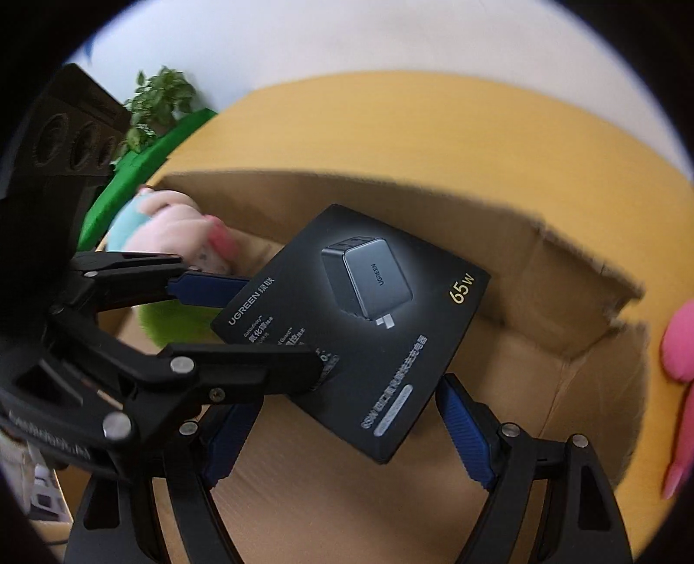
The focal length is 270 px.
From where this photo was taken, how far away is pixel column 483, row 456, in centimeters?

approximately 6.2 centimeters

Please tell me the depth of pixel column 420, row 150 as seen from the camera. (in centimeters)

approximately 29.2 centimeters

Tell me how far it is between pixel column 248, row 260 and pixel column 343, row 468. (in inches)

approximately 8.0 inches

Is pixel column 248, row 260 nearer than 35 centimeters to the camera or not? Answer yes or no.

yes

